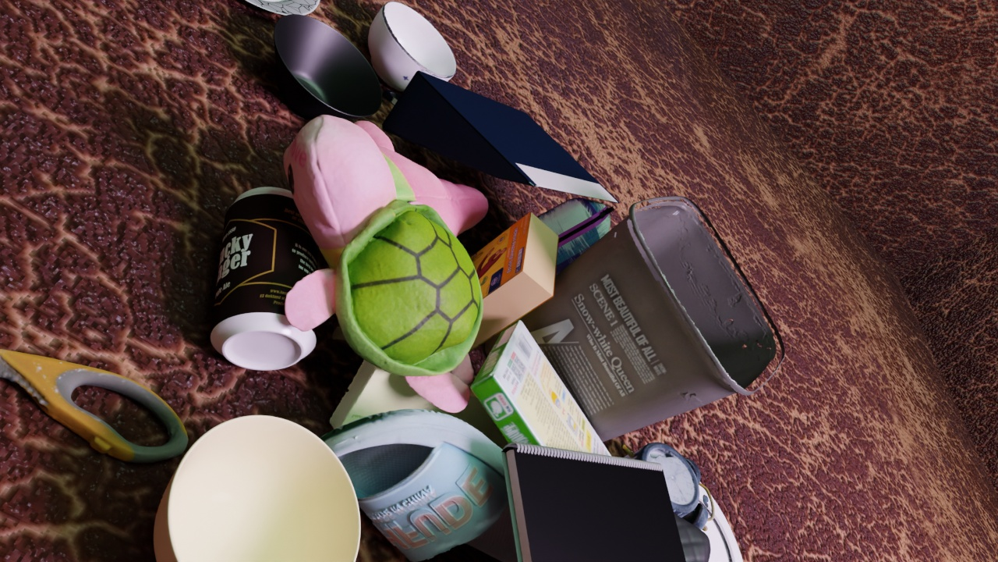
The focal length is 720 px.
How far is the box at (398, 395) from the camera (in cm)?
61.2
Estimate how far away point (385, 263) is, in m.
0.50
